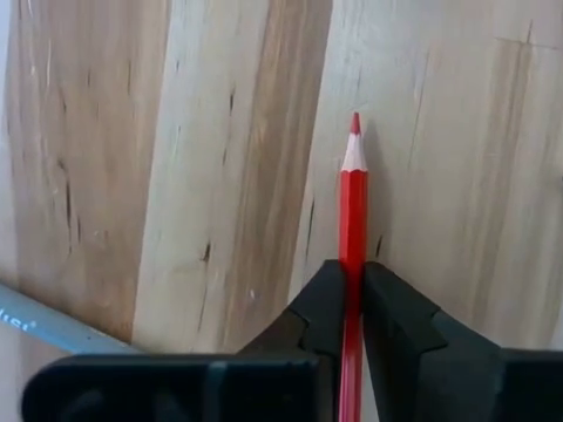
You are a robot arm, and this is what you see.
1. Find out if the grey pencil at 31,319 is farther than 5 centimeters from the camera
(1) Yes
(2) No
1
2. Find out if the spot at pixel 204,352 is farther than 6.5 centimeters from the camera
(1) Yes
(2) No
1
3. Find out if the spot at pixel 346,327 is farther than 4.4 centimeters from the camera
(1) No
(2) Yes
2
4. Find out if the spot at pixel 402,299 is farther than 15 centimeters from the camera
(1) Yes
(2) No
2
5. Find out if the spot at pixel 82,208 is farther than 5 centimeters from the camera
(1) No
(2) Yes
2
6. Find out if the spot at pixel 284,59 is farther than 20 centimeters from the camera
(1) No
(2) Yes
1
